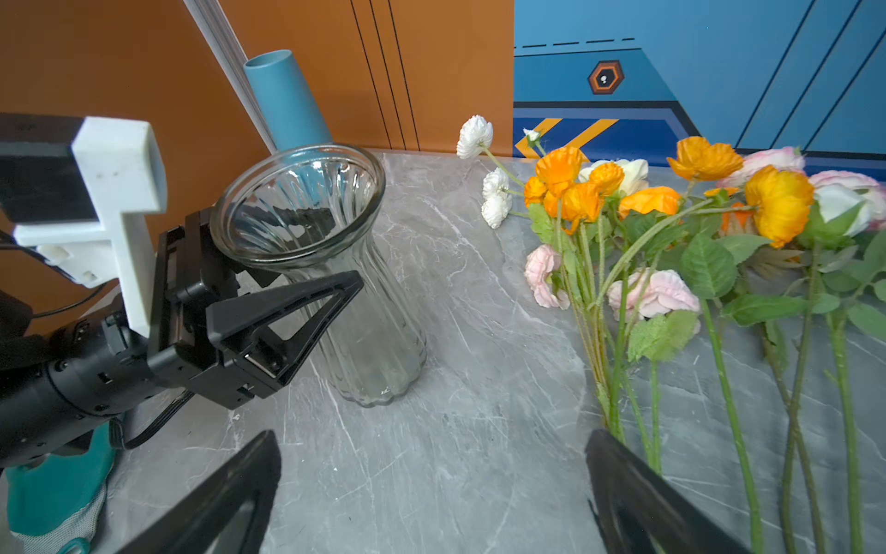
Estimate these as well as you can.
Query: which way to nudge the arm for the flower stem at (706, 308), left or right
Result: right
Query: What lateral offset do the fingertips have to make up to be aligned with the vase at (293, 216)?
Result: 3.8 in left
Query: Would the hand remain short of the flower stem at (706, 308) following a 5 in forward move along its axis?
Result: yes
